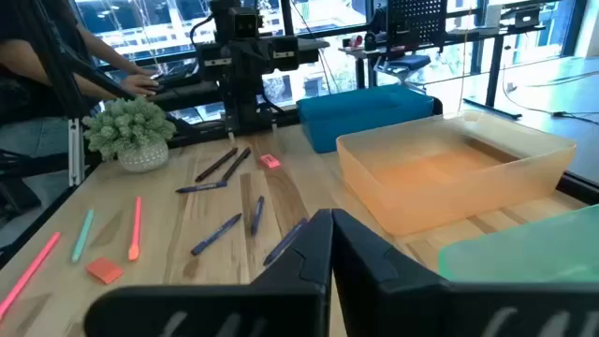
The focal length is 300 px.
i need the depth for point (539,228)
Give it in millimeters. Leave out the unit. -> 254
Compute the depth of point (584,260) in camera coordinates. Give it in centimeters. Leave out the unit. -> 28.9
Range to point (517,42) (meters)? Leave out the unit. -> 3.580
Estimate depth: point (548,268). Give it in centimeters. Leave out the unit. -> 28.0
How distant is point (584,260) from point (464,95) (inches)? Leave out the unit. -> 147.7
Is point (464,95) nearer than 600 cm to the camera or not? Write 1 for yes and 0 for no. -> 1
